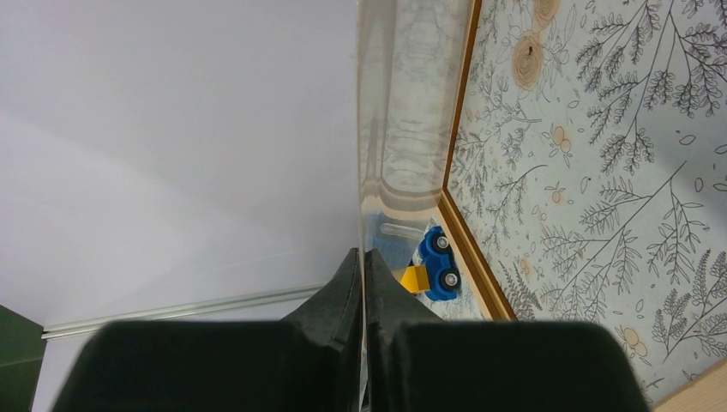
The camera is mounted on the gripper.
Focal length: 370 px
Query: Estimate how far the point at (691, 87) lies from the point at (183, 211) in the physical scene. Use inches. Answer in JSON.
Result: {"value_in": 29.3}
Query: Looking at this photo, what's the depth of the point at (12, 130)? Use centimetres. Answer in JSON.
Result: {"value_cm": 50.6}
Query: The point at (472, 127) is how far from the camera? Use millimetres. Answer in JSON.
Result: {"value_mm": 374}
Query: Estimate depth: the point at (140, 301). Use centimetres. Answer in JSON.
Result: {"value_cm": 97.5}
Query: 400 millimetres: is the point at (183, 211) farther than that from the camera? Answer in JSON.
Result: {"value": true}
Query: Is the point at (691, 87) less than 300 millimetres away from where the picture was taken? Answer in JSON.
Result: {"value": true}
